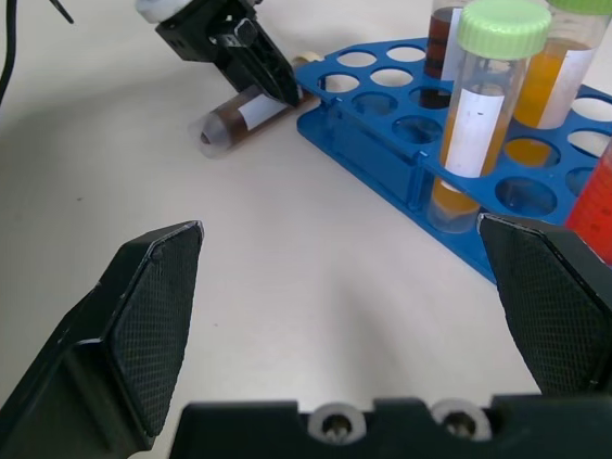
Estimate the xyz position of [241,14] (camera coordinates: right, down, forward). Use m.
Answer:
(-0.038, -0.126, 0.248)

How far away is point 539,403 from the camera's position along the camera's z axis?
0.165 ft

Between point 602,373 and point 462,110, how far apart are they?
0.488ft

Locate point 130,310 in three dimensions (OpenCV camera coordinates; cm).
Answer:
(-2.7, 1.3, 6.6)

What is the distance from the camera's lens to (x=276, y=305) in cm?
21.8

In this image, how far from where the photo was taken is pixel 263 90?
294mm

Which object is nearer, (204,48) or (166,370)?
(166,370)

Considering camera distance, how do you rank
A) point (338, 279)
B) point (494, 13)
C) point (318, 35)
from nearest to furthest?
1. point (494, 13)
2. point (338, 279)
3. point (318, 35)

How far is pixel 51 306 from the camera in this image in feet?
0.726

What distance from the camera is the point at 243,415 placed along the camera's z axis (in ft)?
0.169

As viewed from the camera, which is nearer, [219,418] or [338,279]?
[219,418]

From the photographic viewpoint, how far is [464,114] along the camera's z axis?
0.624 ft

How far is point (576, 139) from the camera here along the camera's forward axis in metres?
0.262

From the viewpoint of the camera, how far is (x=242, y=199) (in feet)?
0.881

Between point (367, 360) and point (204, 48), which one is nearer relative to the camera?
point (367, 360)

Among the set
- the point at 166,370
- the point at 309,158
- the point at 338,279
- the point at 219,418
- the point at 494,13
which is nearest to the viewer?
the point at 219,418

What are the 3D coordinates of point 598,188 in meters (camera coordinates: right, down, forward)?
(0.115, -0.016, 0.166)

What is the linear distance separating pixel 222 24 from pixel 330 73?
75mm

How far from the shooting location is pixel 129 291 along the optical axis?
68 mm

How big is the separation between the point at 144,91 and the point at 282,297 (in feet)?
0.763

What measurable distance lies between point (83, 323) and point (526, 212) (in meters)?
0.207

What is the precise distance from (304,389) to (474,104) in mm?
145
